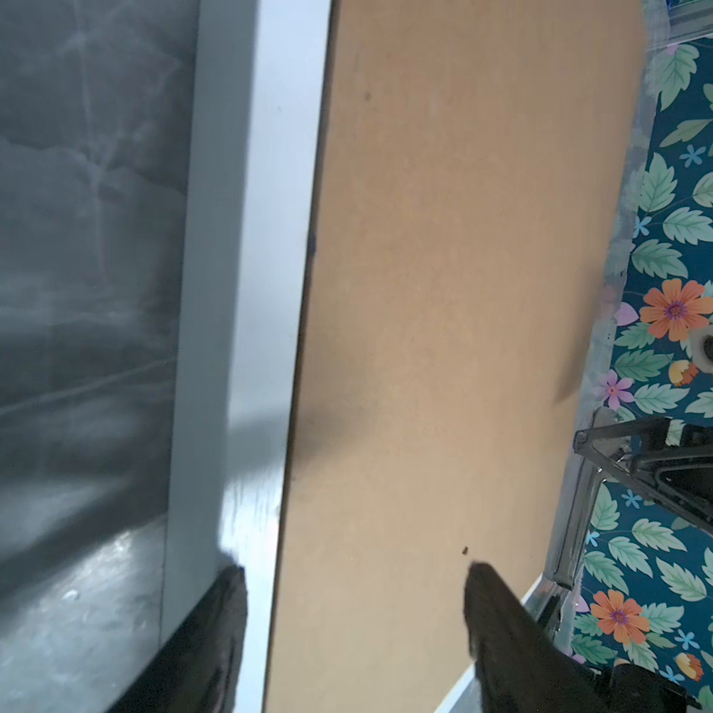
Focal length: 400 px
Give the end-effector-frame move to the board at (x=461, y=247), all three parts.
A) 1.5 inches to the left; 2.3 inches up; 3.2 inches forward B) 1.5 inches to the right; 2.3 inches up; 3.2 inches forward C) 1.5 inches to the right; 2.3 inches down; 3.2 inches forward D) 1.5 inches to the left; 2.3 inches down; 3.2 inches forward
B
